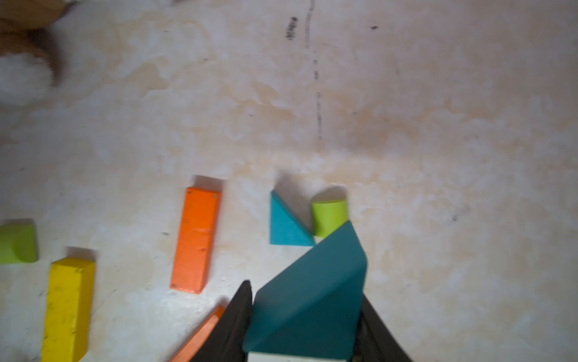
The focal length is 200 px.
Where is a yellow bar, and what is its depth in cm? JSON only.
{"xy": [67, 307], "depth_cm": 18.8}
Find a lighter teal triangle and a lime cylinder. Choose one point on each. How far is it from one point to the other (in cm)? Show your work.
Lighter teal triangle: pixel (286, 227), depth ≈ 17.4 cm
Lime cylinder: pixel (328, 216), depth ≈ 18.6 cm
Difference across the image ≈ 3.9 cm
Depth difference = 18.6 − 17.4 = 1.2 cm
Total distance = √(difference across the image² + depth difference²) = √(3.9² + 1.2²) = 4.1 cm
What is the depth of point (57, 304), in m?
0.187
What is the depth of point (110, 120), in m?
0.197
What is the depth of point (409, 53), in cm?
20.2
